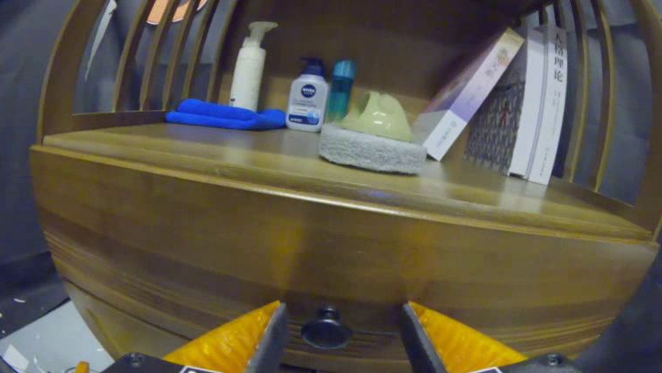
**Question:** Which one's further back, the spot at (322, 87) or the spot at (516, 54)?
**Answer:** The spot at (322, 87).

**Question:** Find the depth of the spot at (254, 54). I need it in meters.
**Answer:** Approximately 0.389 meters.

**Question:** Please report the distance between the lens and the spot at (470, 322). I need it in meters.
**Answer:** Approximately 0.136 meters.

**Question:** When you look at this photo, can you tell me which of the two, the spot at (175, 83) or the spot at (294, 110), is positioned farther away from the camera that took it?
**Answer:** The spot at (294, 110).

**Question:** Guess how far the spot at (421, 234) is from the lens. I need it in meters.
**Answer:** Approximately 0.124 meters.

